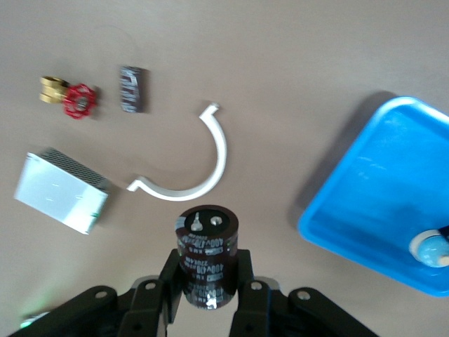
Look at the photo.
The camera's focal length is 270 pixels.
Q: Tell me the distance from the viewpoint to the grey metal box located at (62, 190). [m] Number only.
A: 0.436
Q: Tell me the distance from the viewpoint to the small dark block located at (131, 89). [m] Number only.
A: 0.378
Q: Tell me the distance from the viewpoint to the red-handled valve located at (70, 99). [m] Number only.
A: 0.370
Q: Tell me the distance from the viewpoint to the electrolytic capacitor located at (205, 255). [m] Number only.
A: 0.121
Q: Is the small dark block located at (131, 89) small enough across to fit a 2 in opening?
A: Yes.
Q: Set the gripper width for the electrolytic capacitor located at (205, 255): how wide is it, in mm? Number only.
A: 28
